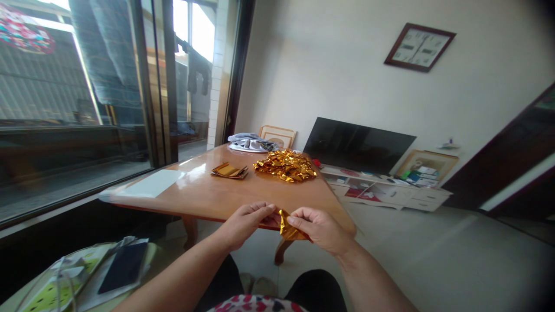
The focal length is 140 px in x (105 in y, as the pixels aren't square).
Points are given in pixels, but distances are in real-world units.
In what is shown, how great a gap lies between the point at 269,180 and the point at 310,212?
435 millimetres

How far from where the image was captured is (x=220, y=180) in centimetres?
60.0

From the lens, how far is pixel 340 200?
1741 millimetres

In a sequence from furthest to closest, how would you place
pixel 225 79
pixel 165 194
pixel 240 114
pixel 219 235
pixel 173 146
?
1. pixel 240 114
2. pixel 225 79
3. pixel 173 146
4. pixel 165 194
5. pixel 219 235

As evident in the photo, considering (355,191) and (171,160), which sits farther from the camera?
(355,191)

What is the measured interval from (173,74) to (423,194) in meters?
3.217

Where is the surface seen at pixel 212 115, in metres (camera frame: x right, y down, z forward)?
(-0.781, -0.698, 1.622)

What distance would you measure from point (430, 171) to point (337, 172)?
1.449m

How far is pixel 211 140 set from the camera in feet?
5.758

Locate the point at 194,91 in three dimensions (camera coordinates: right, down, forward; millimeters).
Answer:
(-1368, -1476, 2235)

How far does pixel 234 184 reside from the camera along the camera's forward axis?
1.952 ft

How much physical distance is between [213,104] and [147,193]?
1515 millimetres

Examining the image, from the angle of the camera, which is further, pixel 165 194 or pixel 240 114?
pixel 240 114

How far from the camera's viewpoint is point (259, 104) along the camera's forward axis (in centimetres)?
182.3

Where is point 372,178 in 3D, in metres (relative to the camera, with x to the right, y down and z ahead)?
(1.243, 0.331, 1.834)

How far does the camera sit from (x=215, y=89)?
1444mm

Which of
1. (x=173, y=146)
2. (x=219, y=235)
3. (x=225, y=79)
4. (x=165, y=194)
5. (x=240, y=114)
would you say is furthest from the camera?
(x=240, y=114)

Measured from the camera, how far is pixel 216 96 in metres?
1.506

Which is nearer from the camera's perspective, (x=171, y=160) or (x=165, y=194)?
(x=165, y=194)

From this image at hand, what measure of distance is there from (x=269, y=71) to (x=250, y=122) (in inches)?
30.86

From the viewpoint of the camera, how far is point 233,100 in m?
1.495

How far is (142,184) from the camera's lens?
485 millimetres

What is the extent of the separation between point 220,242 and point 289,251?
5.370 feet
